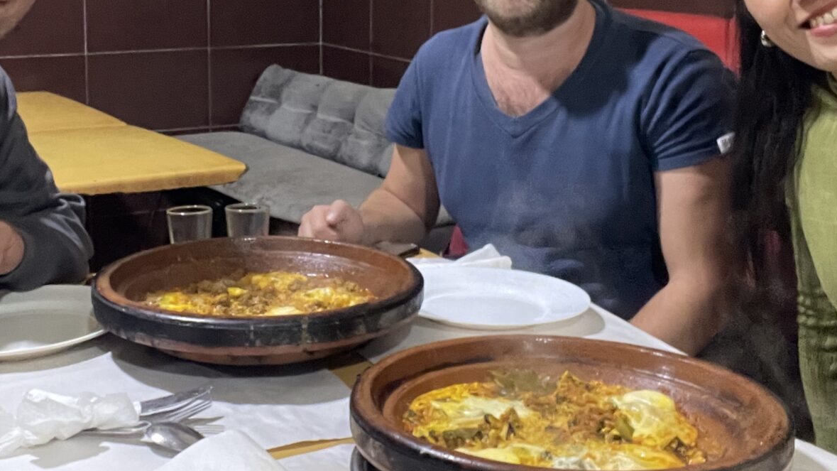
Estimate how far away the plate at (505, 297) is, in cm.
151.4
